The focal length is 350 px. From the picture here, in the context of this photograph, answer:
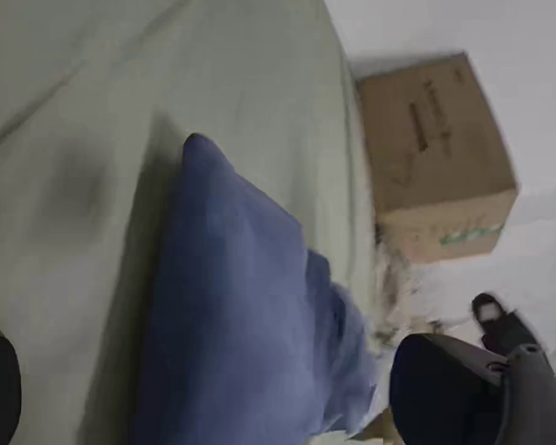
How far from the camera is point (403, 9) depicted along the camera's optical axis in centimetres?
102.2

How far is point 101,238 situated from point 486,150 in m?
1.20

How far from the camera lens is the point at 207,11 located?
0.22m

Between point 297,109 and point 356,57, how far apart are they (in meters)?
1.00

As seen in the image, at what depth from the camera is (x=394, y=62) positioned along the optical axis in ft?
4.09

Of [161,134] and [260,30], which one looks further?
[260,30]

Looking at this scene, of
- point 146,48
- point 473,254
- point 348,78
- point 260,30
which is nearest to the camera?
point 146,48

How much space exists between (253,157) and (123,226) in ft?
0.47

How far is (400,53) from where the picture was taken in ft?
3.96

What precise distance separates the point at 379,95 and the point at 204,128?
1.24 meters

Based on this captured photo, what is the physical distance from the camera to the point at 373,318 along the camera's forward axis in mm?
847

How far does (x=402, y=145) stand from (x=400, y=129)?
2.83 inches

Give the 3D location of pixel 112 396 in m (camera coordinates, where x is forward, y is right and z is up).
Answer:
(0.113, -0.059, -0.069)

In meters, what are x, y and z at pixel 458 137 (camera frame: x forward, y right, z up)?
(1.077, 0.618, 0.263)

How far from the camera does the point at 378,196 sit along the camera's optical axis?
3.642ft

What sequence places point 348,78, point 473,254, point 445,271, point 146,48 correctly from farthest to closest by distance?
point 445,271 > point 473,254 > point 348,78 > point 146,48

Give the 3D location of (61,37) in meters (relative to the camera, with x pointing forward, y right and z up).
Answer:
(0.102, -0.080, 0.070)

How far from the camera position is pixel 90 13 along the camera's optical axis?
0.378 ft

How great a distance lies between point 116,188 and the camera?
0.13m

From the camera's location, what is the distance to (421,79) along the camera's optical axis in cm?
122.2

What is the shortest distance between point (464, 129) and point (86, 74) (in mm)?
1226

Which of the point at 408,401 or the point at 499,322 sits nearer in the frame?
the point at 408,401

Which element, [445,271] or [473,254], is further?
[445,271]
